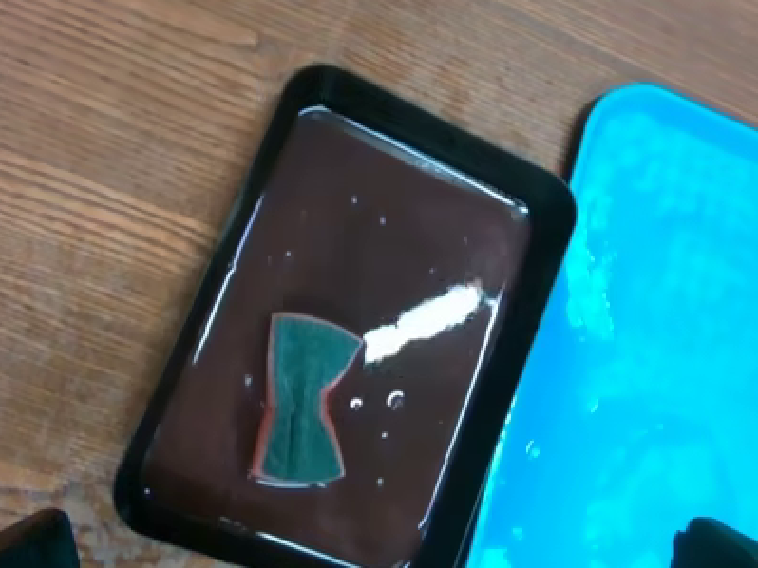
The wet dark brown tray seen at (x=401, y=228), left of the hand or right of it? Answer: Right.
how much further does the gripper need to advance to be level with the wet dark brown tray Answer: Approximately 30.0 centimetres.
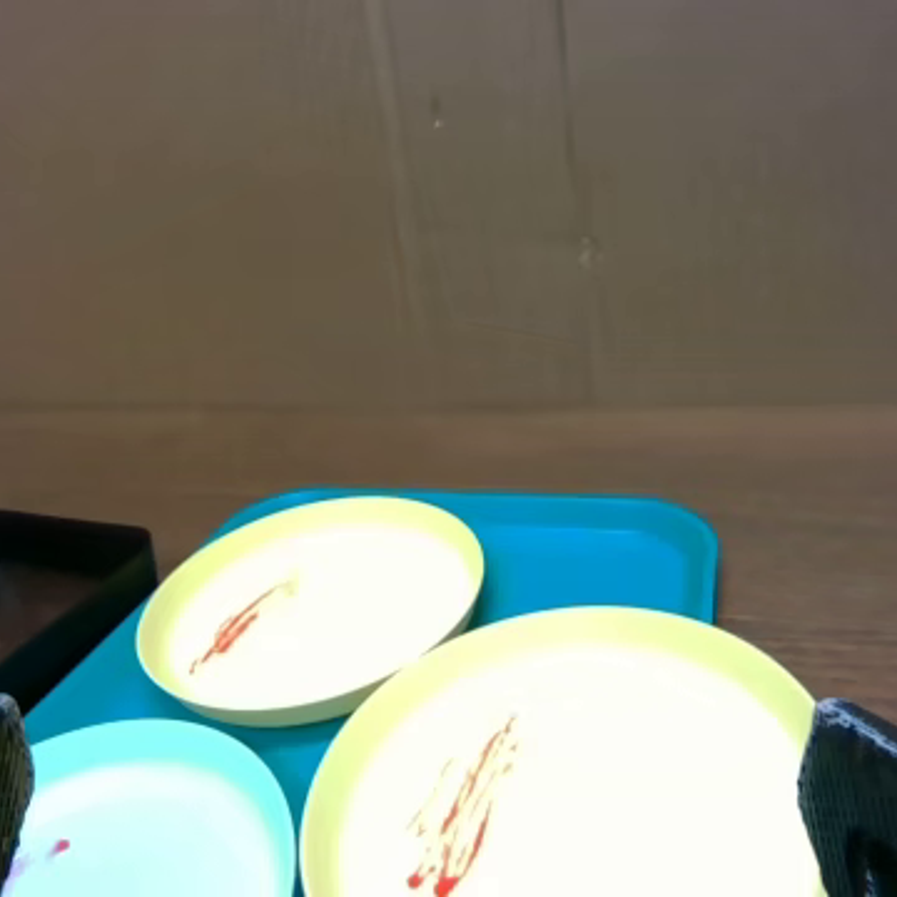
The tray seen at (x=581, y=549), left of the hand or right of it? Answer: Right.
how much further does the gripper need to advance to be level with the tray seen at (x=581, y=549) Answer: Approximately 31.3 centimetres.
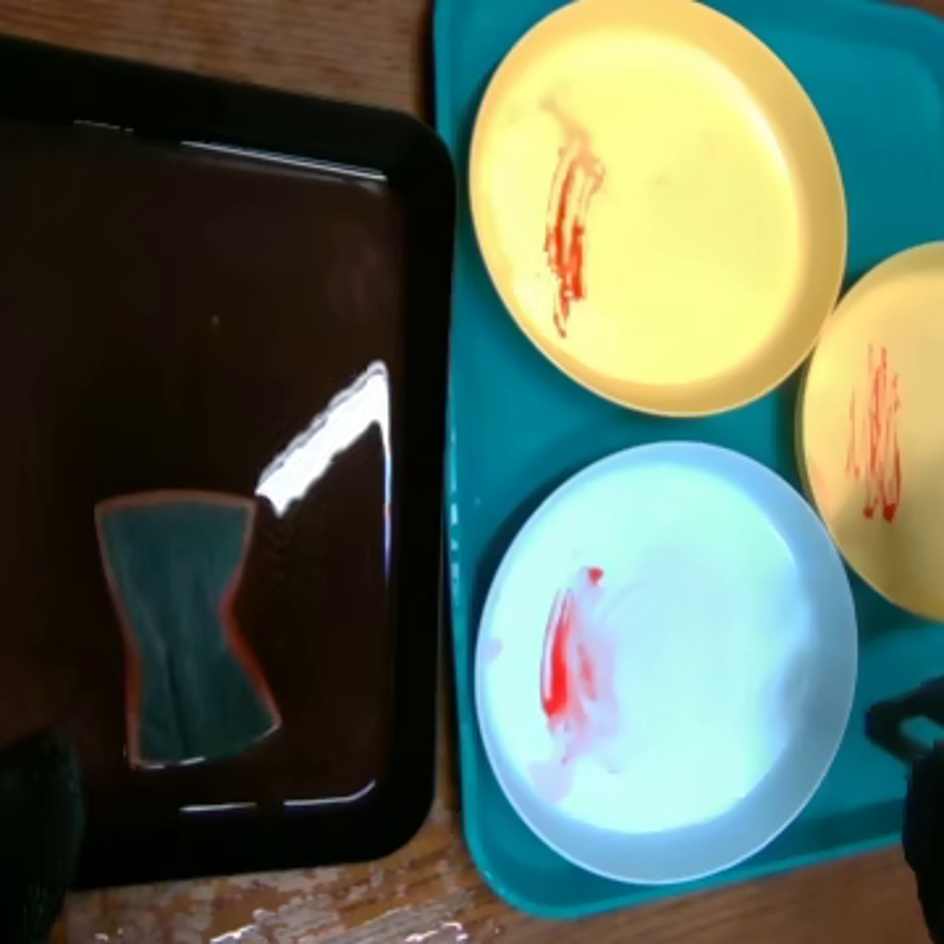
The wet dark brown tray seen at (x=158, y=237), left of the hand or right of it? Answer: Left.
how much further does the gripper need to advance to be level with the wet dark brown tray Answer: Approximately 25.0 centimetres.
